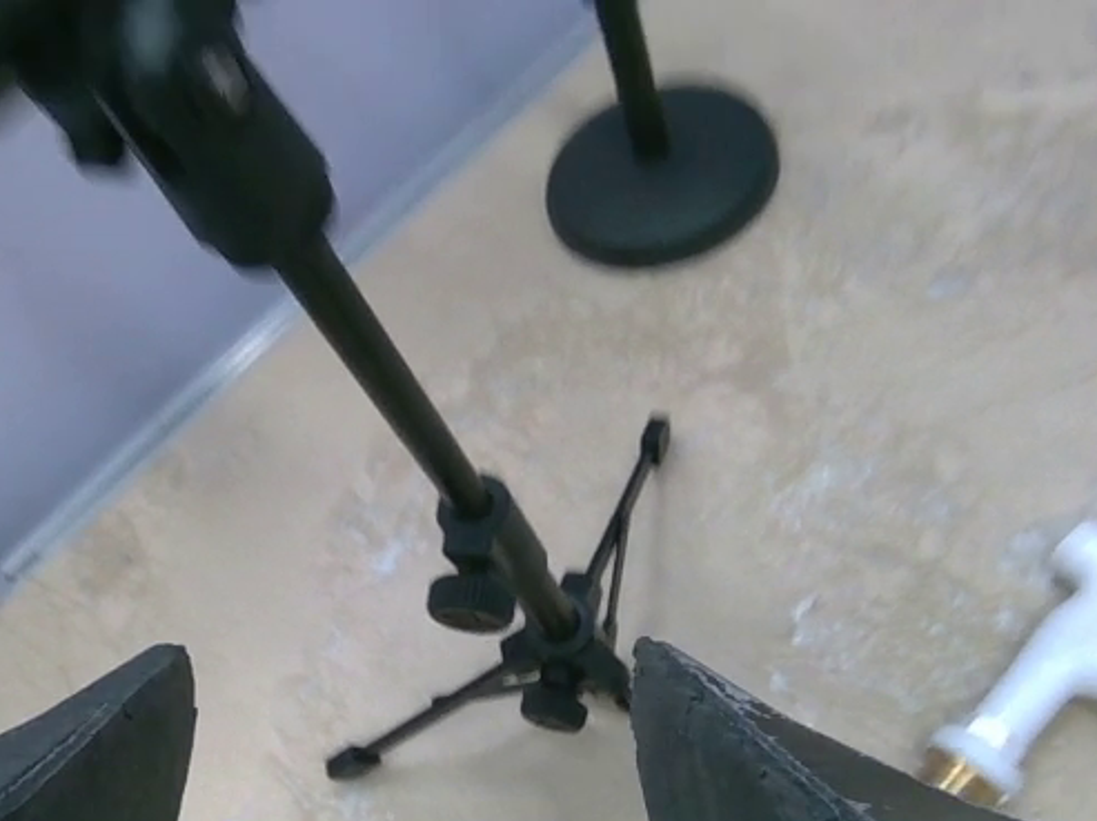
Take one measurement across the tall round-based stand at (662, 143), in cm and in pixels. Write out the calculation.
True span ~ 10.0 cm
Edge pixels: (583, 123), (777, 174)
Span in the image = sqrt((777 - 583)**2 + (174 - 123)**2) = 201 px
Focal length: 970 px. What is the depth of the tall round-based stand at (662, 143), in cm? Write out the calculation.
Distance from the camera = focal length * true span / span in the image = 970 * 10.0 / 201 = 48.3 cm
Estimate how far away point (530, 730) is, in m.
0.377
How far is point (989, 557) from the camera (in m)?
0.340
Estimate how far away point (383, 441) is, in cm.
46.6
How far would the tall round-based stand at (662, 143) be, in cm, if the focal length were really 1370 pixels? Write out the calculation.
Distance from the camera = focal length * true span / span in the image = 1370 * 10.0 / 201 = 68.2 cm
